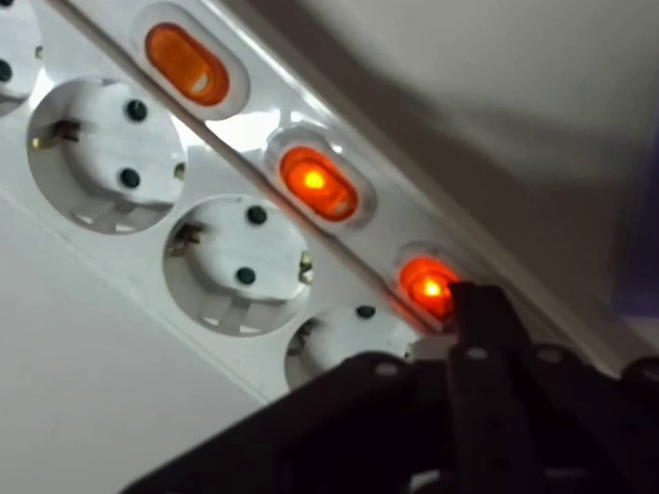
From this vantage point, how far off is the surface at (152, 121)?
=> 0.175 metres
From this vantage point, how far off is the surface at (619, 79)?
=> 0.182 metres
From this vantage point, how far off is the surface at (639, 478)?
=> 0.084 metres
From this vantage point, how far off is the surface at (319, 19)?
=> 0.184 metres
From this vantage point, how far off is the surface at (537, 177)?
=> 0.194 metres
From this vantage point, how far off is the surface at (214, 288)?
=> 0.186 metres
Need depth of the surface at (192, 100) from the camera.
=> 0.157 metres
